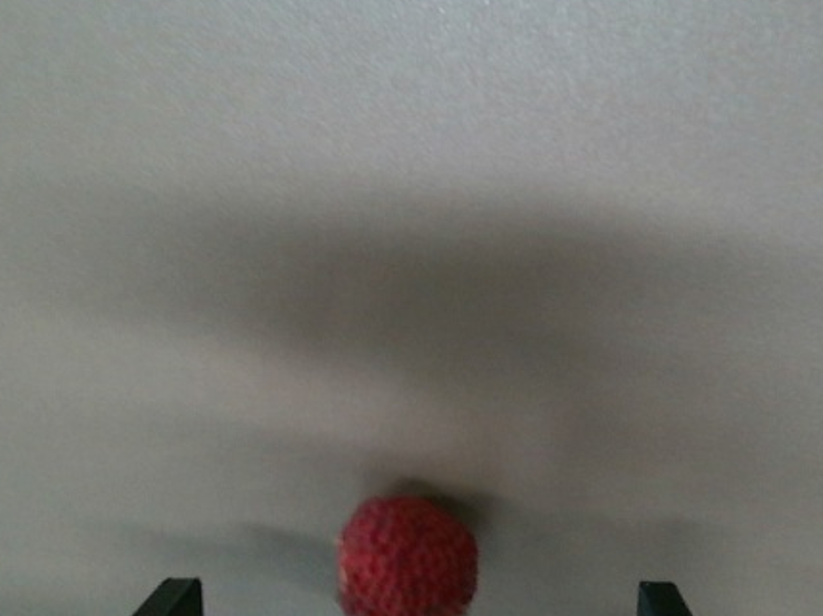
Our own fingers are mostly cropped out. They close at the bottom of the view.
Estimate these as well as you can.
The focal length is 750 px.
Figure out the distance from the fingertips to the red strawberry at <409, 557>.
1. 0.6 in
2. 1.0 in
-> 1
